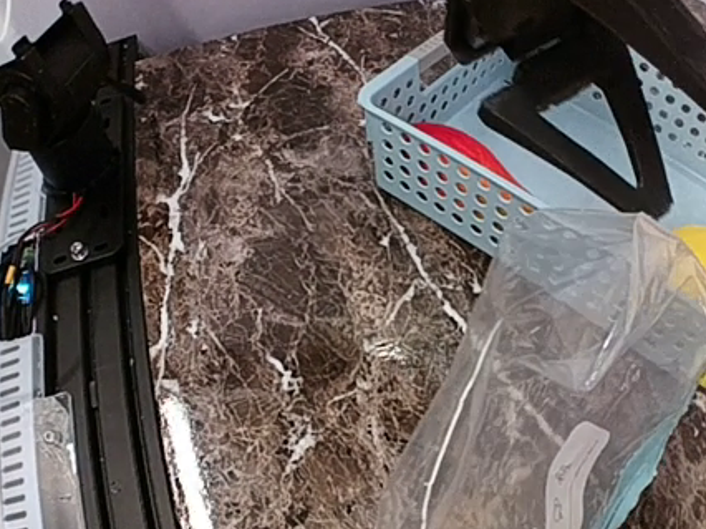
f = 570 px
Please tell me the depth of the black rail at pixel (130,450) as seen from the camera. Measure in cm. 31.4 centimeters
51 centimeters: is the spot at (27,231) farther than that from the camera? nope
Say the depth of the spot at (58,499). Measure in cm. 29.5 centimeters
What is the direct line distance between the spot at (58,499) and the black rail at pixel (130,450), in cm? 5.7 centimeters
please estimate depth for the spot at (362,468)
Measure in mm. 304 millimeters
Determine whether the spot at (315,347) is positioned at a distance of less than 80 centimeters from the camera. yep
